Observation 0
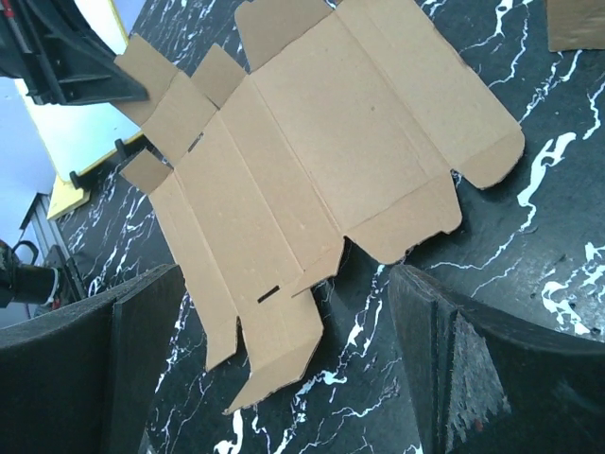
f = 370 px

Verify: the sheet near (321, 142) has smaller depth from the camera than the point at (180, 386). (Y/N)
Y.

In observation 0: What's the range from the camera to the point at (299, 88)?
About 0.322 m.

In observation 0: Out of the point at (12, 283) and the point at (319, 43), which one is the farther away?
Probably the point at (12, 283).

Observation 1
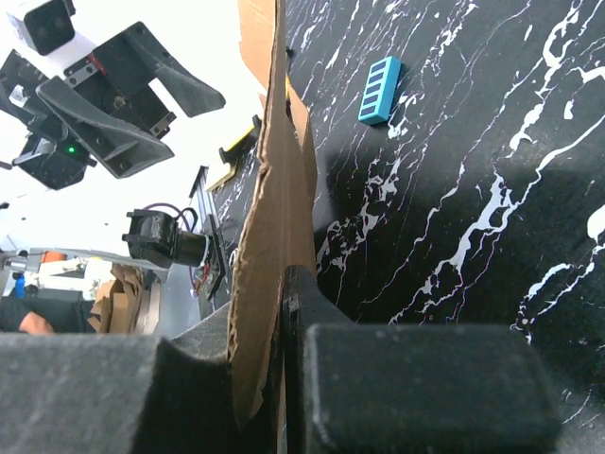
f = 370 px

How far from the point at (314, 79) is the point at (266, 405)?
They're about 0.479 m apart.

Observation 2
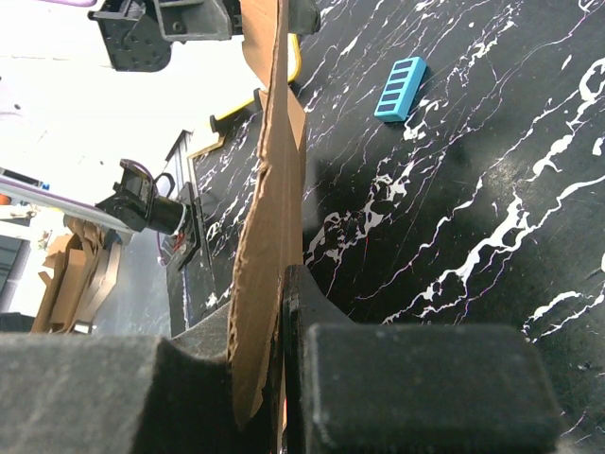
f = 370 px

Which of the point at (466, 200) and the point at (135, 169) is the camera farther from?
The point at (135, 169) is the farther one.

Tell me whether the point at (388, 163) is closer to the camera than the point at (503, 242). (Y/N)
N.

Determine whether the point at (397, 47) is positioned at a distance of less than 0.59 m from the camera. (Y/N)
Y.

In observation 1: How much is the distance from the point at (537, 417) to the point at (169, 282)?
Roughly 1.018 m.

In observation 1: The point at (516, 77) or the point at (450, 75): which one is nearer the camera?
The point at (516, 77), by the look of it.

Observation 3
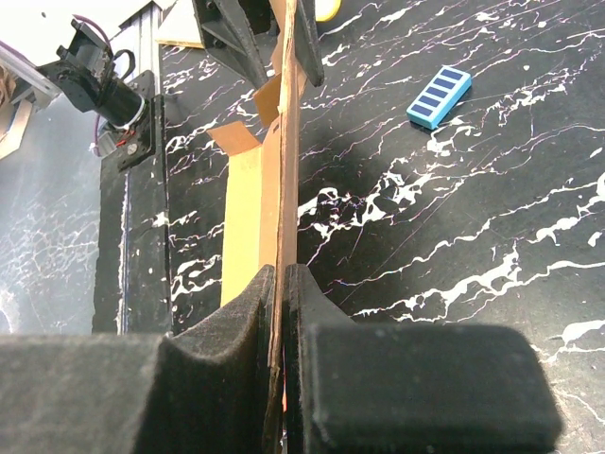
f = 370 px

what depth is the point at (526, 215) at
It's about 0.280 m away.

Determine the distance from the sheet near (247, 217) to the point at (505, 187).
Roughly 0.232 m in a straight line.

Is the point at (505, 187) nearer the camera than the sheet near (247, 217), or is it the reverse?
I'd say the point at (505, 187).

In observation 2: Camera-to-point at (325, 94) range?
Somewhere near 0.458 m.

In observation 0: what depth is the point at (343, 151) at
Looks like 0.304 m.

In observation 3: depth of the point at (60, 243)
About 0.563 m.

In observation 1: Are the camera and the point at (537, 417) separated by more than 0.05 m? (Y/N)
N.

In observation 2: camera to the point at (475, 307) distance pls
Somewhere near 0.234 m.

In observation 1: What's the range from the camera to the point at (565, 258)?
Approximately 0.186 m.

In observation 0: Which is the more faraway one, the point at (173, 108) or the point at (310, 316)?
The point at (173, 108) is deeper.

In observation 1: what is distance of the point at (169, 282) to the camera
0.971 m.

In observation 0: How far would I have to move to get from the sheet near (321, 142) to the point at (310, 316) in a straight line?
Around 0.144 m.

